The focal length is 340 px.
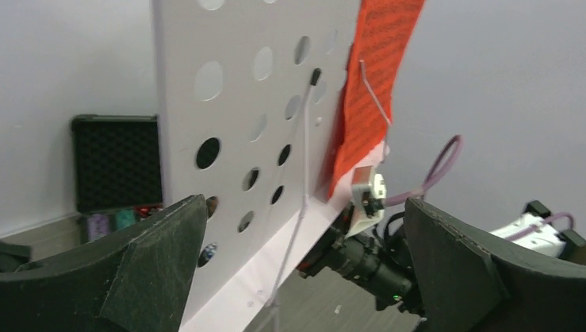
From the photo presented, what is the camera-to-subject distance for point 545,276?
0.058 m

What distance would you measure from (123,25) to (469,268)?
77.5 centimetres

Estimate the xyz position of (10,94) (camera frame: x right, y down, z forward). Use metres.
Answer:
(-0.494, -0.126, 0.618)

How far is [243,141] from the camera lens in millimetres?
222

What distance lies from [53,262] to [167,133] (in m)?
0.095

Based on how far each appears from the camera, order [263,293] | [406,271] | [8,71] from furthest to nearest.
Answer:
1. [8,71]
2. [406,271]
3. [263,293]

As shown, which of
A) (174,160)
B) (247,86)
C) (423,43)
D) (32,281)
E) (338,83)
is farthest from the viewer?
(423,43)

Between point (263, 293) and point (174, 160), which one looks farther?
point (263, 293)

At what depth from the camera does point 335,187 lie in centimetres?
40.3

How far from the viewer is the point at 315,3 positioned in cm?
22.7

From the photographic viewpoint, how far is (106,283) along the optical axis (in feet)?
0.258

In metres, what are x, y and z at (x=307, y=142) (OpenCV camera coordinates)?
(0.013, -0.021, 0.310)

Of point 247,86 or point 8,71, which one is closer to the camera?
point 247,86

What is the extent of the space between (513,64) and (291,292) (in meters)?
0.713

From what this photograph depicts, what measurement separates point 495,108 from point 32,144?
38.70 inches

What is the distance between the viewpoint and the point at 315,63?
0.263m

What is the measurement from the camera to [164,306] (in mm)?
110

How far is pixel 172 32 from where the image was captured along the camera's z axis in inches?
5.63

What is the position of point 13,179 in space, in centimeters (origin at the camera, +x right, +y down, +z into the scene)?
(-55.0, 2.7, 69.7)

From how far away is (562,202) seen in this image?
2.377 ft

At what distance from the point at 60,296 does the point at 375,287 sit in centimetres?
40.3

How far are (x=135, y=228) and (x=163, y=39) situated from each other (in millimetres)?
80

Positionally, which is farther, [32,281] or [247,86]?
[247,86]
